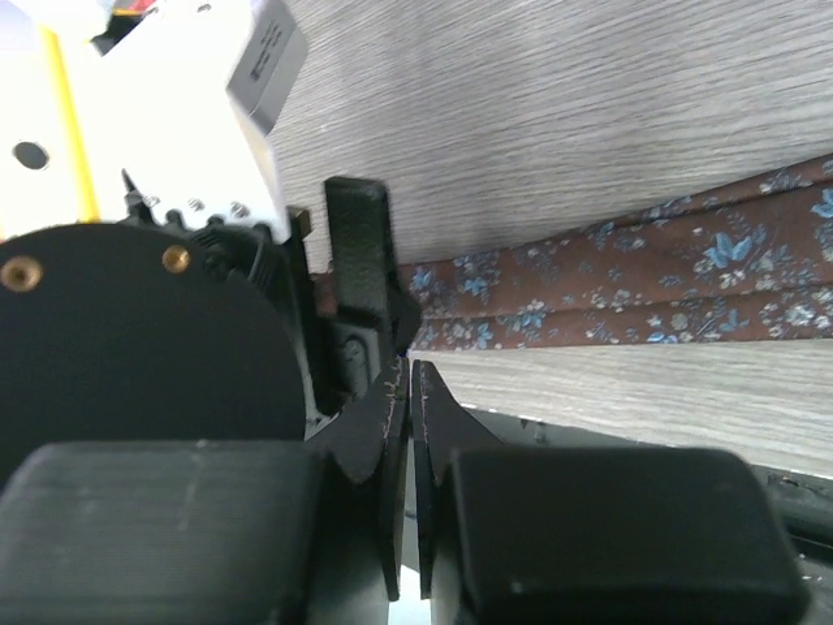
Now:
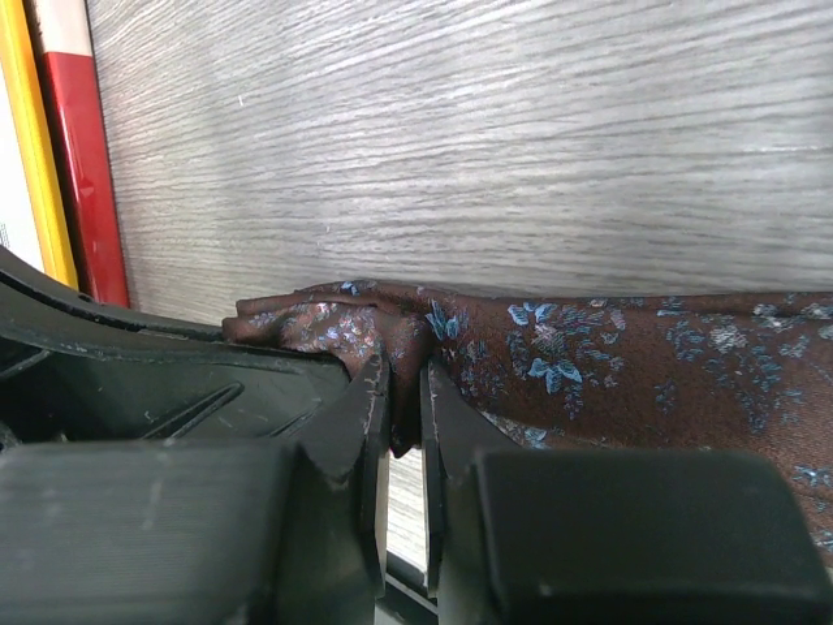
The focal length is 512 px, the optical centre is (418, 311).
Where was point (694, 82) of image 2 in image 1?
[562, 97]
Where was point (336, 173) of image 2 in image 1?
[389, 164]
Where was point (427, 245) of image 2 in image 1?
[446, 196]
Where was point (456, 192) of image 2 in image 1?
[459, 164]
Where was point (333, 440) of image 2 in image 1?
on the gripper
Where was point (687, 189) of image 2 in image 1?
[566, 145]
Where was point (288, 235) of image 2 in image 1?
hidden
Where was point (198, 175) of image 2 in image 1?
[290, 179]
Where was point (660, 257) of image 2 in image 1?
[559, 179]
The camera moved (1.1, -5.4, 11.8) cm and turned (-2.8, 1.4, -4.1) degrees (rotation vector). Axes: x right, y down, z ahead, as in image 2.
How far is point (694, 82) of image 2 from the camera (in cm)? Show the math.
Same point in image 1: (562, 97)
Lens distortion: small
Corrected for the turn = (562, 97) rotated by (2.8, -1.4, 4.1) degrees = (568, 79)
Shift in x = 568 − 694 = -126 px
Pixels from centre = 568 − 418 = 150 px
Depth = (focal length × move right − pixels from centre × move ahead) ÷ shift = (512 × 1.1 − 150 × 11.8) ÷ (-126) = (563.2 − 1770) ÷ (-126) = -1206.8 ÷ (-126) = 9.6 cm
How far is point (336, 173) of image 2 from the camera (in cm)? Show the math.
Same point in image 1: (389, 164)
Lens distortion: small
Corrected for the turn = (389, 164) rotated by (2.8, -1.4, 4.1) degrees = (388, 134)
Shift in x = 388 − 336 = 52 px
Pixels from centre = 388 − 418 = -30 px
Depth = (focal length × move right − pixels from centre × move ahead) ÷ shift = (512 × 1.1 − (-30) × 11.8) ÷ 52 = (563.2 − (-354)) ÷ 52 = 917.2 ÷ 52 = 17.6 cm
